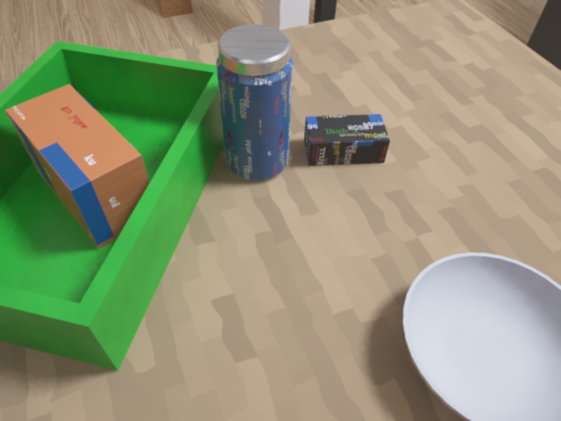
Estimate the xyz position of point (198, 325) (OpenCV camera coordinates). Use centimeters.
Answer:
(-6.6, 9.3, 37.1)

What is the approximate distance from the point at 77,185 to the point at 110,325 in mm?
114

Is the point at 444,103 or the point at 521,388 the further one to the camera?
the point at 444,103

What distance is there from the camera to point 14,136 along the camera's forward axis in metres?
0.451

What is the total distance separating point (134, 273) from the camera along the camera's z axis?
13.43 inches

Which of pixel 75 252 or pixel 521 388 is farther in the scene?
pixel 75 252

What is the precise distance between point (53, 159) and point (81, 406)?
193 mm

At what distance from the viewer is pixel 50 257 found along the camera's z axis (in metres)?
0.407

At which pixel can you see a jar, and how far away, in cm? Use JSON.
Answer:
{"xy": [255, 99], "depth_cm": 39.3}

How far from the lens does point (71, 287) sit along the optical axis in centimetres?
38.8

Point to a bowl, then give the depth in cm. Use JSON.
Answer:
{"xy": [487, 337], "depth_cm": 36.5}

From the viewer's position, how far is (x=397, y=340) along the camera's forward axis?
0.366 meters

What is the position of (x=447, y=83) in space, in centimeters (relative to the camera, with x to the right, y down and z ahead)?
(21.7, -16.5, 59.5)

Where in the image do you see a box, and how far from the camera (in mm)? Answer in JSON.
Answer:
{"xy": [345, 139], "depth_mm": 470}

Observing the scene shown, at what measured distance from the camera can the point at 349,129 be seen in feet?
1.578

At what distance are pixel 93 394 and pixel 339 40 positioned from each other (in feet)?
1.791

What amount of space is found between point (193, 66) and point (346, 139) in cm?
17.7

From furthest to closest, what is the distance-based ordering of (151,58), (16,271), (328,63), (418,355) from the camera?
(328,63)
(151,58)
(16,271)
(418,355)

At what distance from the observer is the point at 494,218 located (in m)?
0.450

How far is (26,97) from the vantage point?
45.7cm
